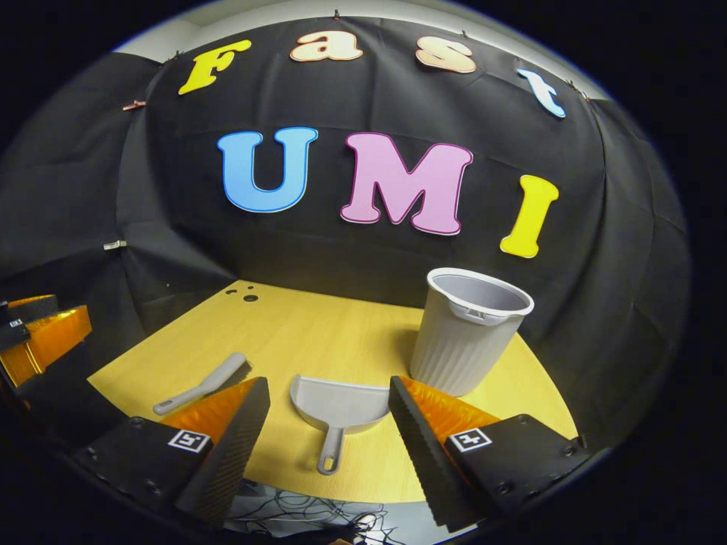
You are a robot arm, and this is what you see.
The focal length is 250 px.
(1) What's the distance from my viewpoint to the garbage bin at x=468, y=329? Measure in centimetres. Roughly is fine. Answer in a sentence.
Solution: Looking through the camera, the garbage bin at x=468, y=329 is about 35 centimetres away.
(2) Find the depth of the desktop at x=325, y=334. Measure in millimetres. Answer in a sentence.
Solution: Looking through the camera, the desktop at x=325, y=334 is about 567 millimetres away.
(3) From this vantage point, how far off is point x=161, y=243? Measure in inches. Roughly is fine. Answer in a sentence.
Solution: Point x=161, y=243 is at a depth of 23 inches.
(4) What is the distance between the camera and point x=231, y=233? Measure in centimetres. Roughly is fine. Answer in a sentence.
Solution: The camera sees point x=231, y=233 at a depth of 65 centimetres.
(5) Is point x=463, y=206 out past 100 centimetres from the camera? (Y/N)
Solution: N
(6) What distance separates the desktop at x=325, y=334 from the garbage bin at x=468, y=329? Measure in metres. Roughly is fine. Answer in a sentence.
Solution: Between the desktop at x=325, y=334 and the garbage bin at x=468, y=329, the distance is 0.35 metres.
